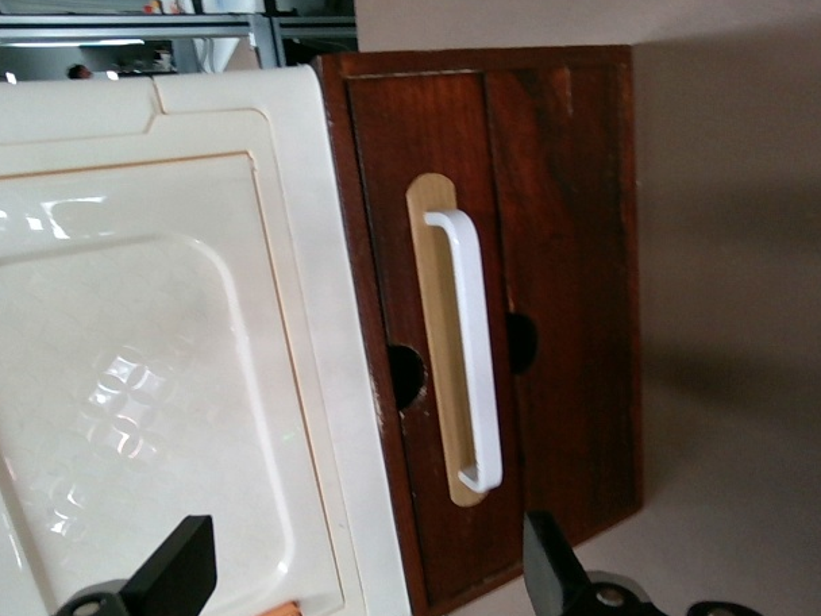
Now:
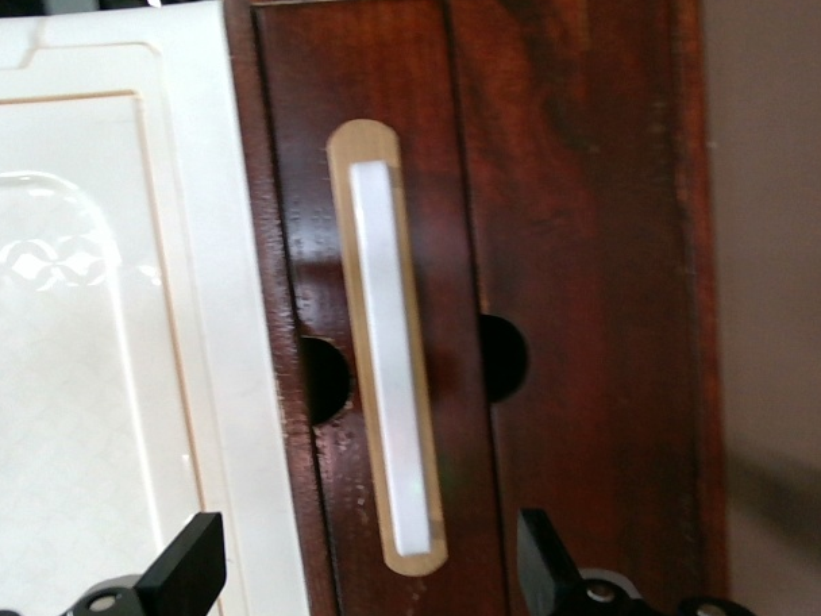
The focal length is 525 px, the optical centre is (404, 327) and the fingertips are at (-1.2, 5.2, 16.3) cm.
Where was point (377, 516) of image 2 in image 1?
[445, 469]
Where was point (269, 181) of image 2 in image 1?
[364, 227]
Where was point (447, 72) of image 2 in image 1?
[484, 133]
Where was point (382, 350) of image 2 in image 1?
[473, 353]
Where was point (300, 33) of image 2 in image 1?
[381, 102]
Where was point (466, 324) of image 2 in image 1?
[499, 322]
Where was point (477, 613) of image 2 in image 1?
[507, 521]
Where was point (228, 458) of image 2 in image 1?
[338, 448]
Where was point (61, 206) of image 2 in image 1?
[188, 257]
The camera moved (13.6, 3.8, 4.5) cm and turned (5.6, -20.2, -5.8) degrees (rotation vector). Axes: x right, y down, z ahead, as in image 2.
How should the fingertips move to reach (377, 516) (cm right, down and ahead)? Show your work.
In image 1: (445, 469)
Lens distortion: small
Without the rotation = (445, 469) rotated by (-5.6, 20.2, 5.8) degrees = (630, 557)
Disparity in x = 630 - 377 = 253 px
Pixels from centre = 630 - 404 = 226 px
Depth = (focal length * move right - pixels from centre * move ahead) / disparity = (525 * 13.6 - 226 * 4.5) / 253 = (7140 - 1017) / 253 = 6123 / 253 = 24.2 cm
Right of the camera = (x - centre x) * depth / focal length = (377 - 404) * 24.2 / 525 = -1.2 cm
Down from the camera = (y - centre y) * depth / focal length = (516 - 327) * 24.2 / 525 = 8.7 cm
From the fingertips = (right, down, depth) - fingertips = (-1.2, 8.7, 24.2) - (-1.2, 5.2, 16.3) = (0.0, 3.5, 7.9) cm
Between the fingers? no
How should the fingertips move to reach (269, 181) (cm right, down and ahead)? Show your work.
In image 1: (364, 227)
Lens distortion: small
Without the rotation = (364, 227) rotated by (-5.6, 20.2, 5.8) degrees = (560, 283)
Disparity in x = 560 - 269 = 291 px
Pixels from centre = 560 - 404 = 156 px
Depth = (focal length * move right - pixels from centre * move ahead) / disparity = (525 * 13.6 - 156 * 4.5) / 291 = (7140 - 702) / 291 = 6438 / 291 = 22.1 cm
Right of the camera = (x - centre x) * depth / focal length = (269 - 404) * 22.1 / 525 = -5.7 cm
Down from the camera = (y - centre y) * depth / focal length = (181 - 327) * 22.1 / 525 = -6.1 cm
From the fingertips = (right, down, depth) - fingertips = (-5.7, -6.1, 22.1) - (-1.2, 5.2, 16.3) = (-4.5, -11.3, 5.8) cm
Between the fingers? no
